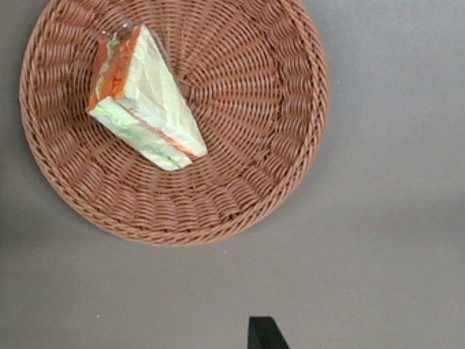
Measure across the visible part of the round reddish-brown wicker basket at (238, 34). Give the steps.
Physical size ≈ 29.0 cm
Edge pixels: (21, 91), (327, 91)
Apparent size = 327 − 21 = 306 px
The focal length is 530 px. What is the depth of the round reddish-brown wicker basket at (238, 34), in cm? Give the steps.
Depth = focal length × physical size / apparent size = 530 × 29.0 / 306 = 50.2 cm
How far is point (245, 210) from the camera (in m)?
0.52
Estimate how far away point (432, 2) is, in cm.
54.1
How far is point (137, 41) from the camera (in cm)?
48.0
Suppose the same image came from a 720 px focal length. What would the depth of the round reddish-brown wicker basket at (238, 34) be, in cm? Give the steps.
Depth = focal length × physical size / apparent size = 720 × 29.0 / 306 = 68.2 cm
